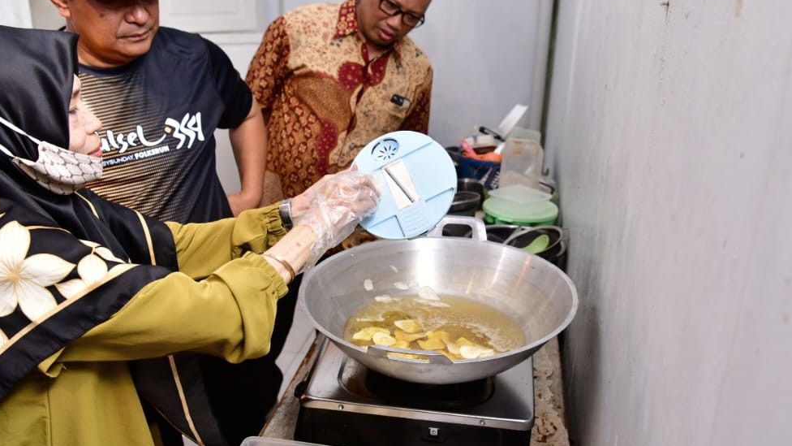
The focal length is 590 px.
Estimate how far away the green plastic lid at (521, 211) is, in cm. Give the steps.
Edges: (483, 209), (559, 213)
Physical size ≈ 25.9 cm
Size in the image = √((559 - 483)² + (213 - 209)²) = 76 px
Depth = focal length · physical size / size in the image = 590 · 25.9 / 76 = 201.1 cm
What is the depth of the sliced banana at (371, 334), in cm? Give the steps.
Edges: (352, 337), (389, 330)
Physical size ≈ 7.6 cm
Size in the image = √((389 - 352)² + (337 - 330)²) = 38 px
Depth = focal length · physical size / size in the image = 590 · 7.6 / 38 = 118.0 cm
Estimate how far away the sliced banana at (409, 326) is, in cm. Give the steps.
Edges: (395, 327), (423, 325)
Physical size ≈ 5.8 cm
Size in the image = √((423 - 395)² + (327 - 325)²) = 28 px
Depth = focal length · physical size / size in the image = 590 · 5.8 / 28 = 122.2 cm
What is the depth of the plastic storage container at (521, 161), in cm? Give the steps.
Edges: (521, 127), (521, 185)
Physical size ≈ 23.3 cm
Size in the image = 185 - 127 = 58 px
Depth = focal length · physical size / size in the image = 590 · 23.3 / 58 = 237.0 cm
